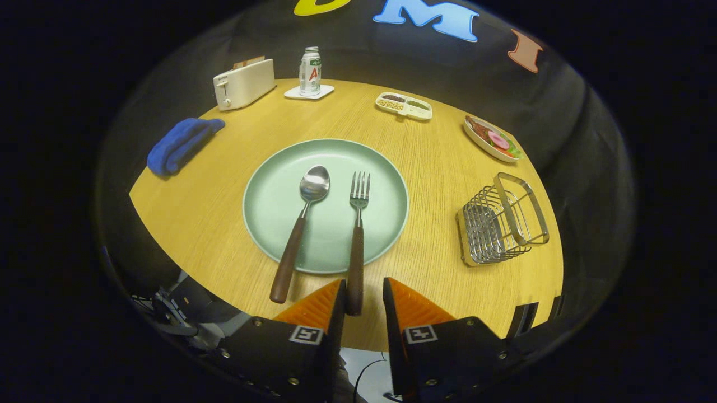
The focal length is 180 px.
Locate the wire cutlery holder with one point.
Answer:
(501, 221)

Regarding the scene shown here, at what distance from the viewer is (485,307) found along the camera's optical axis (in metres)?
0.173

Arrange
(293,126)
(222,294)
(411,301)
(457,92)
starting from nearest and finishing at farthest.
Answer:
1. (411,301)
2. (222,294)
3. (293,126)
4. (457,92)

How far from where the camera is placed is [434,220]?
243 millimetres

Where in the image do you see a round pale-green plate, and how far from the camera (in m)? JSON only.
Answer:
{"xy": [280, 196], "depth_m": 0.223}

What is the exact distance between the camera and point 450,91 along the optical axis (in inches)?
19.47

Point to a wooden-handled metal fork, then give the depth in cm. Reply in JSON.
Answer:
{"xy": [357, 235], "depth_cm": 19.2}

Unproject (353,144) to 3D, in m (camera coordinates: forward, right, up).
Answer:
(0.263, -0.015, 0.113)

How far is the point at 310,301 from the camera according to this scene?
10.6 cm

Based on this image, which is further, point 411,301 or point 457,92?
point 457,92

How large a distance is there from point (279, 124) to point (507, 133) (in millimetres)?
815

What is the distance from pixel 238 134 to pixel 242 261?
322mm

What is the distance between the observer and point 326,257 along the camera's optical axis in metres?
0.190

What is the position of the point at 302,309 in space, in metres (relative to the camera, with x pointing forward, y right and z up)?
(0.094, -0.038, -0.073)

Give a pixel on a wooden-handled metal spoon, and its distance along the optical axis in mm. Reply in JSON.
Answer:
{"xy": [302, 224], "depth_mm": 187}

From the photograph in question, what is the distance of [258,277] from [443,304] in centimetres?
21.9

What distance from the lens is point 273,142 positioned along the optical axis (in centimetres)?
29.5

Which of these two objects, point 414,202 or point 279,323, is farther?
point 414,202

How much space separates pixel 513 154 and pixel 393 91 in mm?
485

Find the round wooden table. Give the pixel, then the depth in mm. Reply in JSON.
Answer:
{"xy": [224, 224], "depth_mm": 196}

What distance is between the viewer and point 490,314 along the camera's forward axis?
0.546 feet

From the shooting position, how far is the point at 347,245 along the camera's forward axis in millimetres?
202
